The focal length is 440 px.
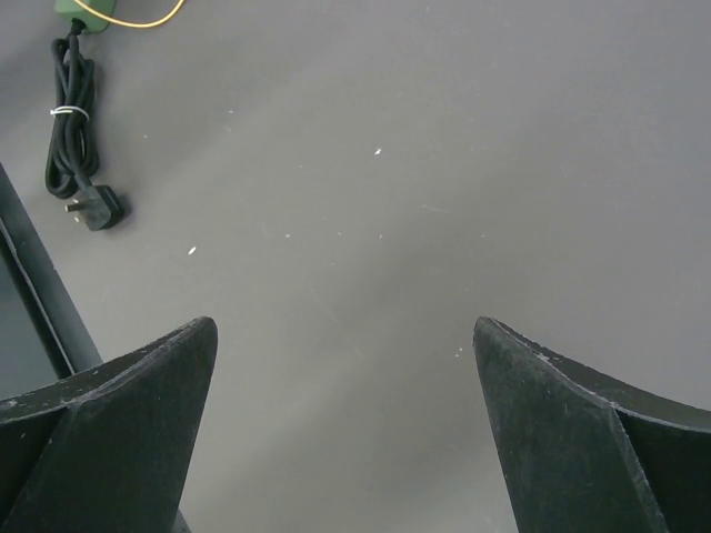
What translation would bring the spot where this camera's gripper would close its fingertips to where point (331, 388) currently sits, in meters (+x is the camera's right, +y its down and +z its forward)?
(-0.014, 0.070, 0.183)

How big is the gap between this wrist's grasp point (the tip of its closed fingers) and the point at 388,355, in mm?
189

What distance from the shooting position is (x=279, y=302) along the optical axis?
35.9cm

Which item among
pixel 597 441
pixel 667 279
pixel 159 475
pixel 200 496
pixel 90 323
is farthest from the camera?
pixel 90 323

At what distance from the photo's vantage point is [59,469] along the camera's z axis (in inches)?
2.73

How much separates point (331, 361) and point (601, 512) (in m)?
0.271

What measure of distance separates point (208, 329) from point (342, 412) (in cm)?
20.7

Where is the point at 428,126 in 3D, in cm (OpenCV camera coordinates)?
(6.3, -12.5, 37.7)

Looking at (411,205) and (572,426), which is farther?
(411,205)

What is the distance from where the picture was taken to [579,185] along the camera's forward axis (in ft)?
1.109

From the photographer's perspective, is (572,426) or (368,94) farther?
(368,94)

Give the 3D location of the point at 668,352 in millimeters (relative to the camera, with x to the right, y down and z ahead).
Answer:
(214, 57, 295)

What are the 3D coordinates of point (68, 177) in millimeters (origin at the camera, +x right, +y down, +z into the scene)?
(-280, -91, 420)

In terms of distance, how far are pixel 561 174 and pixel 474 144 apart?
0.239 ft

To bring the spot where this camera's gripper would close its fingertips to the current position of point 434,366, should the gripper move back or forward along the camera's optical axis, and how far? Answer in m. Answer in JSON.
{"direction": "forward", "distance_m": 0.173}

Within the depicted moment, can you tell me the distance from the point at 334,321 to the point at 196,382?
0.219 metres

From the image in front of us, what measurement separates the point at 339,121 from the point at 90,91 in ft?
0.908

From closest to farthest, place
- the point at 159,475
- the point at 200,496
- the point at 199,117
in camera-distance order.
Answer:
the point at 159,475, the point at 200,496, the point at 199,117

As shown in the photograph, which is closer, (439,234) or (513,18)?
(439,234)

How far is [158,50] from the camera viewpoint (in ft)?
1.524

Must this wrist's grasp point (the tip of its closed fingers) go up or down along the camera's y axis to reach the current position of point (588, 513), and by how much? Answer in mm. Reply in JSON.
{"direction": "down", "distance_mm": 25}

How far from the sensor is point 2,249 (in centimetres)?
43.0

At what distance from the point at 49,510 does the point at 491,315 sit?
296 millimetres

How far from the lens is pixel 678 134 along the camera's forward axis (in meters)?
0.334

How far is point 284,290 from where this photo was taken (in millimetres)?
361

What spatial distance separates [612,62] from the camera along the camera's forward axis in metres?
0.361

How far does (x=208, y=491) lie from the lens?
0.328 metres
